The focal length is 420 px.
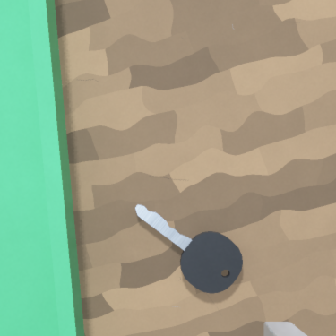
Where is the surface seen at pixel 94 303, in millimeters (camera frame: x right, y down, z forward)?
(-35, 64, 196)

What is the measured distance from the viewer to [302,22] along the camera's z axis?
0.195 metres

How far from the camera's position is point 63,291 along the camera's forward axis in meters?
0.172

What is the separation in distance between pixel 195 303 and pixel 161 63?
11.3 cm

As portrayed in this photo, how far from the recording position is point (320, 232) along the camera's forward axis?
0.202 meters

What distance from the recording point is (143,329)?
0.198 meters

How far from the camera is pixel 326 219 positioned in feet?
0.662

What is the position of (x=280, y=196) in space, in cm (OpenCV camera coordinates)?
(5.2, 1.3, 19.9)

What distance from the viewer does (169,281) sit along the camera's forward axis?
19.8cm

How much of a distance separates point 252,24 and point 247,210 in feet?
0.278

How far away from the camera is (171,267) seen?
0.197 m

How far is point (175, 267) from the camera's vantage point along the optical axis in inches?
7.78

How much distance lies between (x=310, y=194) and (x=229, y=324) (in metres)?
0.072
